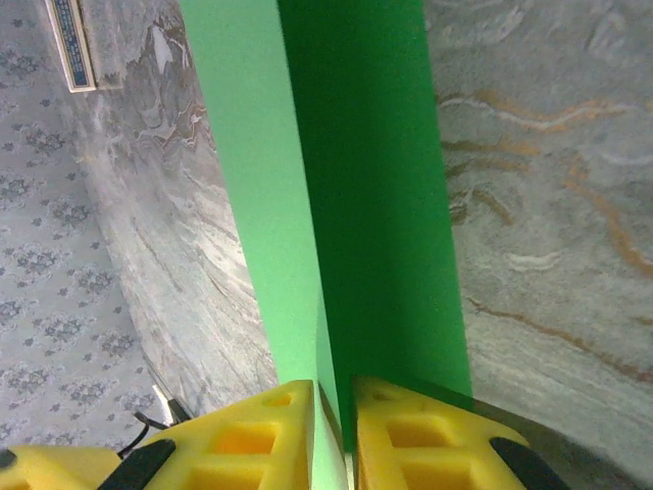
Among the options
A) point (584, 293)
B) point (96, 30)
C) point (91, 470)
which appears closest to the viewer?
point (584, 293)

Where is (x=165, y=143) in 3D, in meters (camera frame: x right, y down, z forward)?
(-0.084, -0.053, 0.205)

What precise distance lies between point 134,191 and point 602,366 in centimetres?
32.2

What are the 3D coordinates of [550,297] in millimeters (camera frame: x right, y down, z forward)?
(36, 8, 64)

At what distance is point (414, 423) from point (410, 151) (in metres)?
0.050

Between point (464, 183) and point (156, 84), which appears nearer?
point (464, 183)

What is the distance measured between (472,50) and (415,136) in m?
0.017

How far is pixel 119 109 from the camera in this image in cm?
26.7

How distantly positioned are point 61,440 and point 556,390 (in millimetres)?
794

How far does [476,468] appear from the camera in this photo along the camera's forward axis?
58mm

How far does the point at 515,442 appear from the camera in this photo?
0.203 feet

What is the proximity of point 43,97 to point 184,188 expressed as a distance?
56.0 cm

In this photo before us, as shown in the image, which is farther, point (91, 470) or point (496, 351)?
point (91, 470)

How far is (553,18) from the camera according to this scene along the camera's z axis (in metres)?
0.052

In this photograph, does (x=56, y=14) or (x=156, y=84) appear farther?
(x=56, y=14)

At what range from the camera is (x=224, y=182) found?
0.158 metres

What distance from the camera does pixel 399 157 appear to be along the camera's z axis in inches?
2.95

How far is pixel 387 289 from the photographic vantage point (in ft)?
0.277

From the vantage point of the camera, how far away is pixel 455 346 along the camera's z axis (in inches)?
3.26

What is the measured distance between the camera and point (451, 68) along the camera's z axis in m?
0.065

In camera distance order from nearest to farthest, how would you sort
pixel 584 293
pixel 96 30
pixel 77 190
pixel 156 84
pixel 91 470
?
pixel 584 293
pixel 91 470
pixel 156 84
pixel 96 30
pixel 77 190

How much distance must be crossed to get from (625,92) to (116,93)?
0.288 m

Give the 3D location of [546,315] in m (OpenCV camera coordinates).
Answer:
(0.036, 0.012, 0.065)
